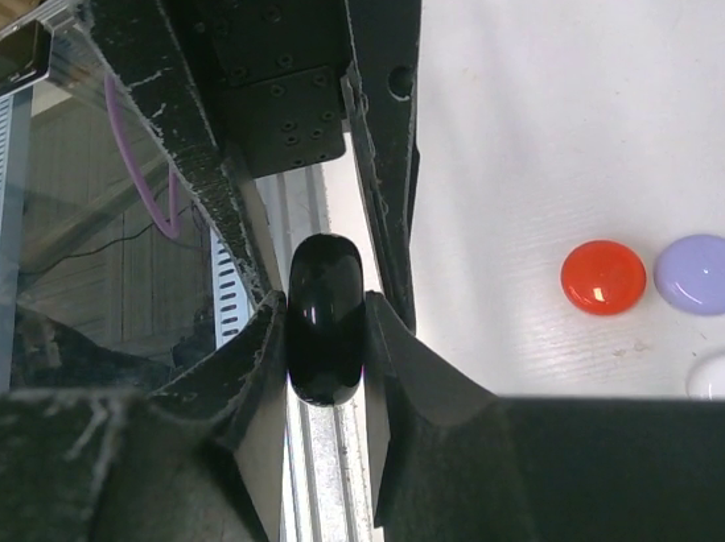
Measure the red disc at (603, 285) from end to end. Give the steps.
Actual span ≈ 4.7 cm
Edges: (603, 240), (603, 314)
Span in pixels = 314 - 240 = 74 px
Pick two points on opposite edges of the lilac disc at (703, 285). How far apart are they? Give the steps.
Actual span ≈ 4.7 cm
Edges: (703, 235), (703, 314)
Span in pixels = 314 - 235 = 79 px
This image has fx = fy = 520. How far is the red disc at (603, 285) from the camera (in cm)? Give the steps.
Distance = focal length × actual span / span in pixels = 520 × 4.7 / 74 = 33.0 cm
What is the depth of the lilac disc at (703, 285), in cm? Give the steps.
Distance = focal length × actual span / span in pixels = 520 × 4.7 / 79 = 30.9 cm
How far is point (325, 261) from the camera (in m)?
0.139
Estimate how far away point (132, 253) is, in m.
0.600
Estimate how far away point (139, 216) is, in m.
0.612
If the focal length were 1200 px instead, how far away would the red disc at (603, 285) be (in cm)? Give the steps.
Distance = focal length × actual span / span in pixels = 1200 × 4.7 / 74 = 76.2 cm
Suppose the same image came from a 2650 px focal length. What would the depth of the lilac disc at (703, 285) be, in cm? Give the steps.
Distance = focal length × actual span / span in pixels = 2650 × 4.7 / 79 = 157.7 cm
